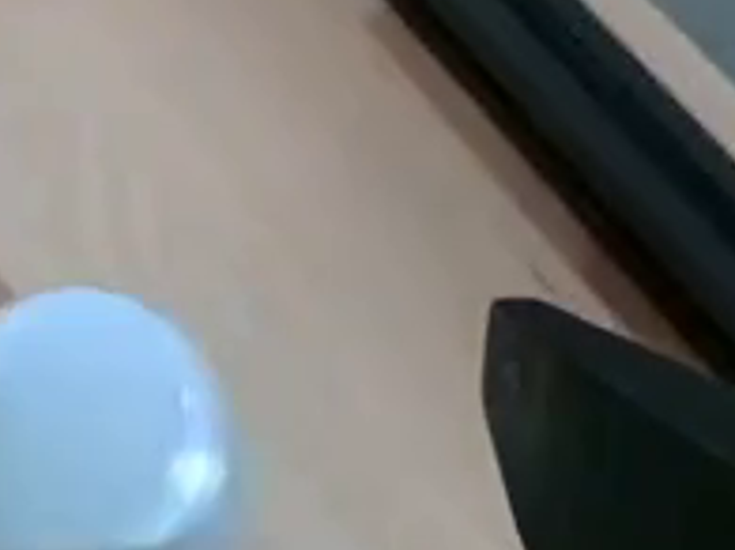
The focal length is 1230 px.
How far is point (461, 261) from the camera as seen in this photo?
0.233 metres

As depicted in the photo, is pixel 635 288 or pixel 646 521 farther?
pixel 635 288

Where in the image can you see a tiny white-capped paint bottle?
(81, 461)

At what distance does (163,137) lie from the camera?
0.751 feet

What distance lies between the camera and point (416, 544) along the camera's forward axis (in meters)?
0.214

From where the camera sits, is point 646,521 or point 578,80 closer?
point 646,521

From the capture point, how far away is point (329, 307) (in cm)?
22.4

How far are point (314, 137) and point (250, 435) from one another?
2.29 inches

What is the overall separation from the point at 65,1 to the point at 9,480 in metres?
0.129

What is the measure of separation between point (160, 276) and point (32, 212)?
2.6 centimetres

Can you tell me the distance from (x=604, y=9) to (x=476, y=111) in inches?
1.24

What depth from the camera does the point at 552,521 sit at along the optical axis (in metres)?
0.101

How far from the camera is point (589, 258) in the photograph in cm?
23.8

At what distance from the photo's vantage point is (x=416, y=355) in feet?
0.738

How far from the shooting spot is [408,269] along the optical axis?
230mm

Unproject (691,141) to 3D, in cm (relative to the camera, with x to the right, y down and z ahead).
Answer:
(5.5, -2.4, 22.8)

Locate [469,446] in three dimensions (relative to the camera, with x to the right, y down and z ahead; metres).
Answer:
(0.016, 0.029, 0.221)
